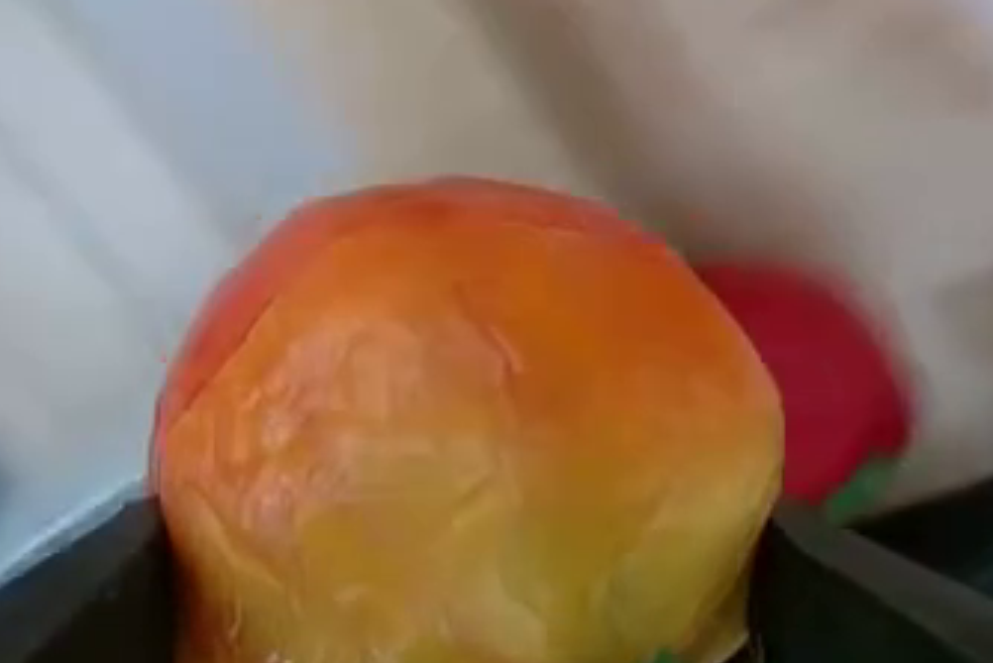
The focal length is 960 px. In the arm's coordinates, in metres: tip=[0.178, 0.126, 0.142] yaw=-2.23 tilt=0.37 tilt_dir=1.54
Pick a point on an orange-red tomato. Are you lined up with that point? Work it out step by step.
Orange-red tomato: at (465, 495)
Where the gripper would land: (463, 546)
Error right in the image ≈ 0.002 m
Error up in the image ≈ 0.019 m
Image right, in the arm's axes = (cos(yaw), sin(yaw)) = (cos(-2.23), sin(-2.23)) = (-0.612, -0.790)
Image up, in the arm's axes = (-sin(yaw), cos(yaw)) = (0.790, -0.612)
Move = error right × image right + error up × image up = 0.002 × (-0.612, -0.790) + 0.019 × (0.790, -0.612) = (0.014, -0.013) m
New position = tip + move = (0.178, 0.126) + (0.014, -0.013) = (0.192, 0.113) m
Length of the move = √(0.014² + (-0.013)²) = 0.019 m
Lined up (within 0.02 m)? 0.019 < 0.02, so yes
